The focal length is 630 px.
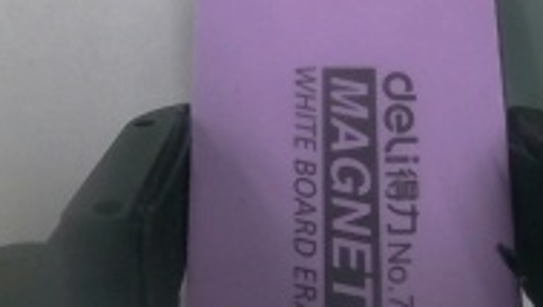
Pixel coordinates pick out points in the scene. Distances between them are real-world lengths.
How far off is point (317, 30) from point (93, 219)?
1.54 inches

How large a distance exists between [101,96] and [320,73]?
0.196 feet

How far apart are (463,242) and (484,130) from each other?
0.015m

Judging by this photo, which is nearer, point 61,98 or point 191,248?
point 191,248

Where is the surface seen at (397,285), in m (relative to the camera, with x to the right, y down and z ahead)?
(0.016, 0.017, 0.080)

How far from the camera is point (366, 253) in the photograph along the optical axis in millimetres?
81

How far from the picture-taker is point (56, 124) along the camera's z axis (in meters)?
0.127

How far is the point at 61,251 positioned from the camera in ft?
0.226

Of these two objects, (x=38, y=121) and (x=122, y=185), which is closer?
(x=122, y=185)

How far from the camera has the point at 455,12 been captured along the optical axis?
0.085 meters

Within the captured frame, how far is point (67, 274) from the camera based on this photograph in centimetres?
6.6

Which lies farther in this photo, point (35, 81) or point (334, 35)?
point (35, 81)

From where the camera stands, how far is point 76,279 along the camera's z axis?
6.7 cm

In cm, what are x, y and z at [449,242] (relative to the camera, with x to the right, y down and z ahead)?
(2.3, 1.1, 8.0)

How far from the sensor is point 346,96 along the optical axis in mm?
84

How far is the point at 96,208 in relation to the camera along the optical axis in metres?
0.071

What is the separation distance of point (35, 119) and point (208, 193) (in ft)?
0.196

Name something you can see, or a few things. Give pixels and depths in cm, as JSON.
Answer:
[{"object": "purple whiteboard eraser", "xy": [346, 156], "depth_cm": 8.3}]
